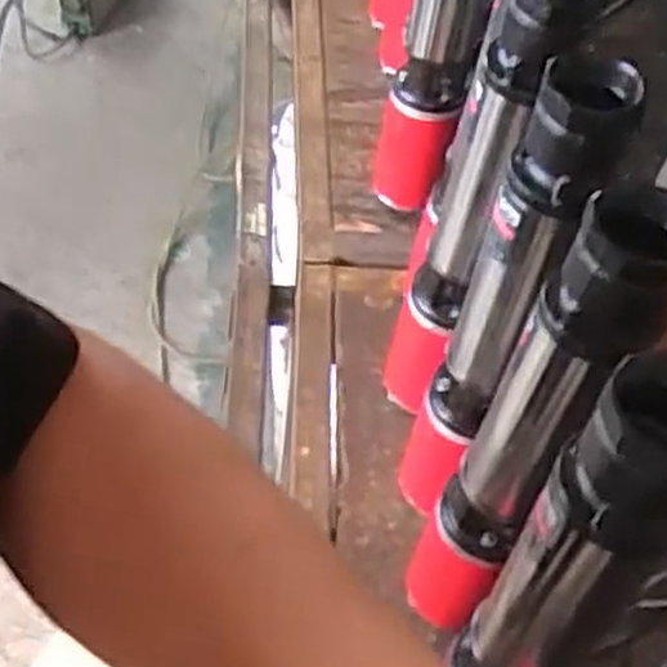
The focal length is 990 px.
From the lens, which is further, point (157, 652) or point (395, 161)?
point (395, 161)

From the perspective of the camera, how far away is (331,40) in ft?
4.115

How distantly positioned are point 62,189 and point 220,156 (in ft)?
1.203

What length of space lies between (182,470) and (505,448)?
28.5cm

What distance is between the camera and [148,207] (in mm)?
2090

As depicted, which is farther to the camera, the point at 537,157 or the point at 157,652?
the point at 537,157

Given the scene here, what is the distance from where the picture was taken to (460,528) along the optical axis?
0.696 meters

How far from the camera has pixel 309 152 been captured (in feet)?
3.709

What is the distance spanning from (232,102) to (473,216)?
161.5 centimetres

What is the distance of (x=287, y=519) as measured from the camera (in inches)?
14.48

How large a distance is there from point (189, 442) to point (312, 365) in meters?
0.580

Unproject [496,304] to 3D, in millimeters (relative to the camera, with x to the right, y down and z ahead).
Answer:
(108, -19, 661)

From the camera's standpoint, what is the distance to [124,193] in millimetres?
2101

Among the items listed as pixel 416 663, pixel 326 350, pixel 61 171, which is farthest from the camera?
pixel 61 171

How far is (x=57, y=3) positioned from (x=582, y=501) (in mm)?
2274

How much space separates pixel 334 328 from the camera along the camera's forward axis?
983mm

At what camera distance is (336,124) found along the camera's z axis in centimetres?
116.0

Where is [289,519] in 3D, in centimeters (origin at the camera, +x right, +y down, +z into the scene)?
(-1.7, 6.9, 36.8)

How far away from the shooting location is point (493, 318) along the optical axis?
67.2cm

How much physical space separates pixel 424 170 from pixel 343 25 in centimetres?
34.0

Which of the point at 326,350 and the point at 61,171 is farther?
the point at 61,171

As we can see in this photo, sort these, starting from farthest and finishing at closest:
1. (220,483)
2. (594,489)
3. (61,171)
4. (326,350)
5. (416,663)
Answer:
(61,171) > (326,350) > (594,489) > (220,483) > (416,663)

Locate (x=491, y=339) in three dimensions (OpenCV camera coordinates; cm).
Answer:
(10.8, 0.4, 68.5)
